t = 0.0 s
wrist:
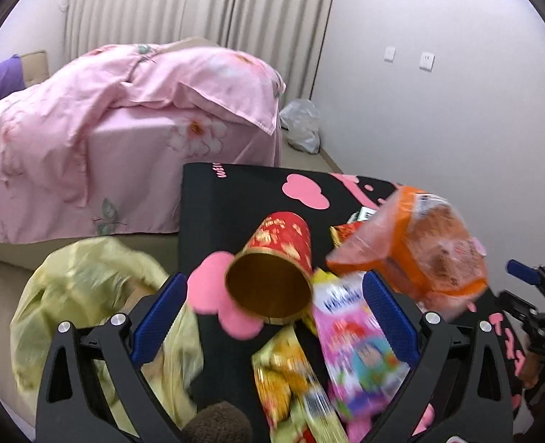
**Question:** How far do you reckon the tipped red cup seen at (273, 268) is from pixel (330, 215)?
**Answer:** 17.3 cm

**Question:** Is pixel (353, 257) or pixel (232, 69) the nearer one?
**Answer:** Pixel (353, 257)

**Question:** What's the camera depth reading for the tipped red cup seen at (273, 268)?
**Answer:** 17.0 cm

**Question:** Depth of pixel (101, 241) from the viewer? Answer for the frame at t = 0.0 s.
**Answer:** 17.8 cm

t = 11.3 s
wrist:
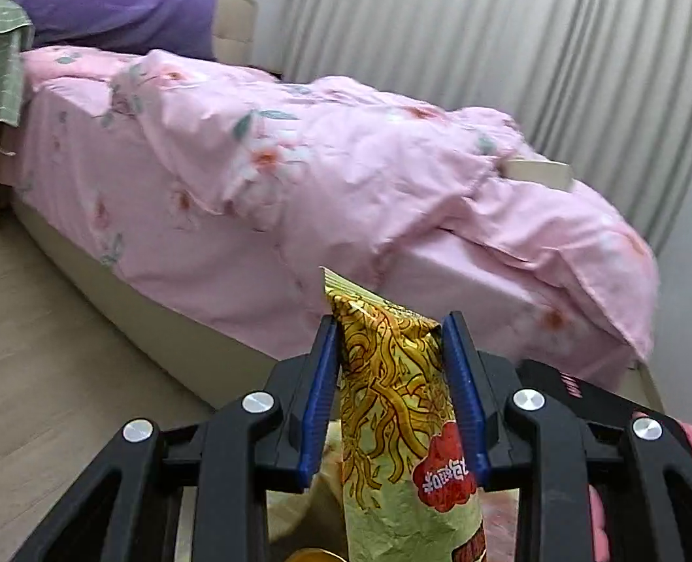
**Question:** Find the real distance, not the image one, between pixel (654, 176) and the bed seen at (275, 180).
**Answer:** 219.4 cm

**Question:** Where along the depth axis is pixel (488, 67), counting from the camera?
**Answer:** 189.6 cm

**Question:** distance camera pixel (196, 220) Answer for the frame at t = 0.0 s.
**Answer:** 24.0 cm

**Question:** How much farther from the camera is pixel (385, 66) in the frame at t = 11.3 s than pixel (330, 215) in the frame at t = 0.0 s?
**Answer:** 182.1 cm

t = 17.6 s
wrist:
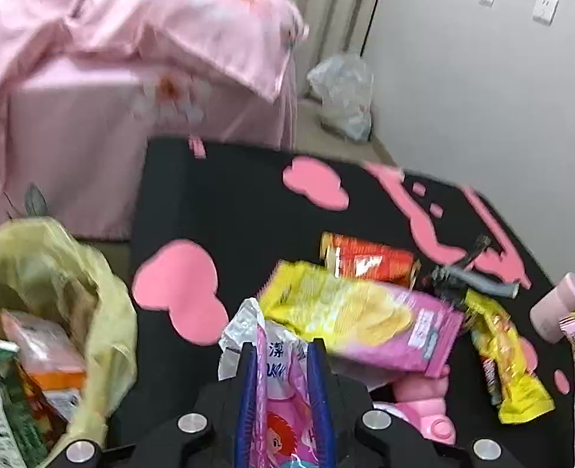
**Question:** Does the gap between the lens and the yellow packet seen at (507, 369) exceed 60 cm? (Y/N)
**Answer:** N

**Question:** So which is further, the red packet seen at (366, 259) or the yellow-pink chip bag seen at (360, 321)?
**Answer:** The red packet

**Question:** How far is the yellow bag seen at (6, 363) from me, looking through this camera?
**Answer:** 21.3 cm

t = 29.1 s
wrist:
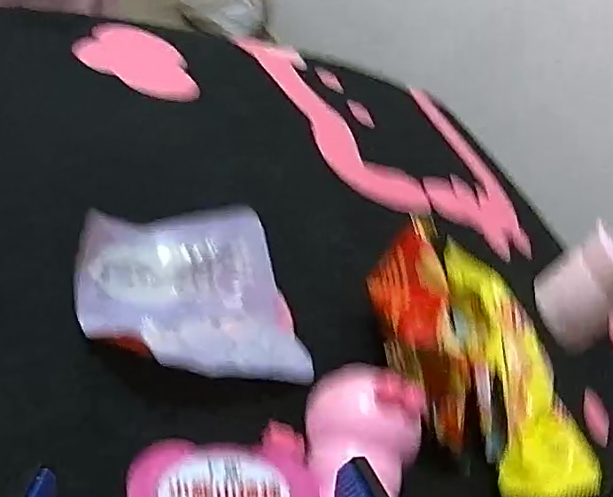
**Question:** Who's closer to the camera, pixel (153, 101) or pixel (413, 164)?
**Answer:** Pixel (153, 101)

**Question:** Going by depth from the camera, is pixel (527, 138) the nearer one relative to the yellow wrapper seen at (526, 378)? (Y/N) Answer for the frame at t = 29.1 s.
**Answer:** N

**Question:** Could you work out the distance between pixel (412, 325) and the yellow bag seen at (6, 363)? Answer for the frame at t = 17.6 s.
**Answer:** 30.8 cm

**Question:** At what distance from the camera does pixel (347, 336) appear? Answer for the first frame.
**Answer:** 13.7 cm

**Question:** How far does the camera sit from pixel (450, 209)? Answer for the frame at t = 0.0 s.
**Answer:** 14.5 cm

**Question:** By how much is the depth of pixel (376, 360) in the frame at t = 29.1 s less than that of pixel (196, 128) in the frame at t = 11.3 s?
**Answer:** 31.1 cm

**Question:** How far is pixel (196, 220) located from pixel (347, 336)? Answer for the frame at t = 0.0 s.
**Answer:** 19.2 cm

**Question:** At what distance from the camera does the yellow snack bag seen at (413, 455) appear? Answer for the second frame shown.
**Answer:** 10.6 cm

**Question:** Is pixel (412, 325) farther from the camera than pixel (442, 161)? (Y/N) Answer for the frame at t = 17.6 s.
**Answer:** N

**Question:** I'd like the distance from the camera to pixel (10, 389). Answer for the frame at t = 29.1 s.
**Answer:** 13.3 cm

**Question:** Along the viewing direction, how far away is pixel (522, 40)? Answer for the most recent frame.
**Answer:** 90.8 cm

